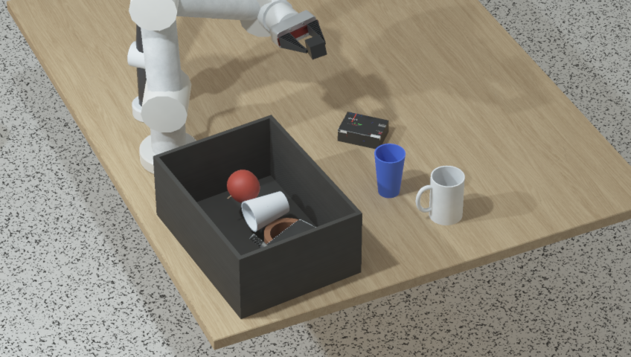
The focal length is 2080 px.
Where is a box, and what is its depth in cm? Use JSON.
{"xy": [363, 130], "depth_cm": 488.6}
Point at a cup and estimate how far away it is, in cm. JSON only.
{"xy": [389, 169], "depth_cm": 468.5}
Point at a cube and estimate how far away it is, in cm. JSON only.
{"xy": [315, 47], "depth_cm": 462.1}
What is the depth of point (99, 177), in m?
5.820
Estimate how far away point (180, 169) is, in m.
4.651
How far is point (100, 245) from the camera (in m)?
5.597
